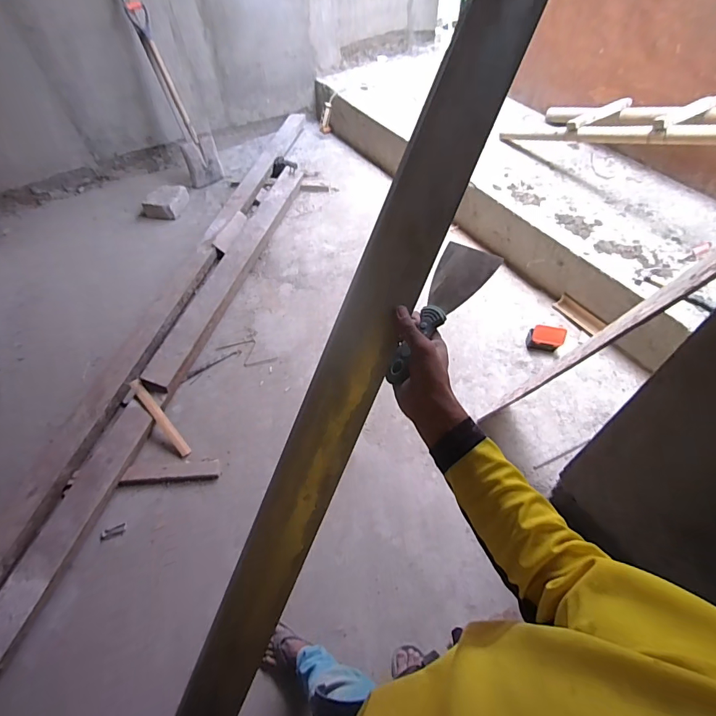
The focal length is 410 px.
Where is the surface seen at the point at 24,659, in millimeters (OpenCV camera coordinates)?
(-972, 879, 1196)

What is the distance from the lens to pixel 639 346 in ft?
5.335

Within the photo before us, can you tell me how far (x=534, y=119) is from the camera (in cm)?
231.8

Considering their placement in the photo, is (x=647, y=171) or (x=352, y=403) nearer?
(x=352, y=403)

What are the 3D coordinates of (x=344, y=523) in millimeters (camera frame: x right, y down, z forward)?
(-47, 555, 1380)

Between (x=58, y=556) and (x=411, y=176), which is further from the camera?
(x=58, y=556)

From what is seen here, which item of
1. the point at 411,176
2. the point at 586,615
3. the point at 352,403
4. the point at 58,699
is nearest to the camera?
the point at 586,615

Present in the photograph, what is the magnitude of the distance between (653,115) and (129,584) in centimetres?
266.9

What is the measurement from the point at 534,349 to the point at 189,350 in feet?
4.779

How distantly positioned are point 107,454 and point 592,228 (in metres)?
2.140

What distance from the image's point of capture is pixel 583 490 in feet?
3.871

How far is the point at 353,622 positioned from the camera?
4.160 ft

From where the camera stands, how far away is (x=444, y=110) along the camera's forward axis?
0.428 metres

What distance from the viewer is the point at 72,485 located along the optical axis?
1415 mm

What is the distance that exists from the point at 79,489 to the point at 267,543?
4.015ft

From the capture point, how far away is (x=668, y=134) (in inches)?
63.60

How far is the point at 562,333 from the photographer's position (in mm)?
1722

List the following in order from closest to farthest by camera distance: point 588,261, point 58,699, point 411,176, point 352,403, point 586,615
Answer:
1. point 586,615
2. point 411,176
3. point 352,403
4. point 58,699
5. point 588,261

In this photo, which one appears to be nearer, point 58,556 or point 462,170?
point 462,170

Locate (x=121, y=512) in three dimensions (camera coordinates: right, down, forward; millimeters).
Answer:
(-812, 528, 1407)

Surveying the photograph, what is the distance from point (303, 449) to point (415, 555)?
1059mm

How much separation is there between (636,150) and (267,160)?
6.501ft

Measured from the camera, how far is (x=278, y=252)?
2.183 metres
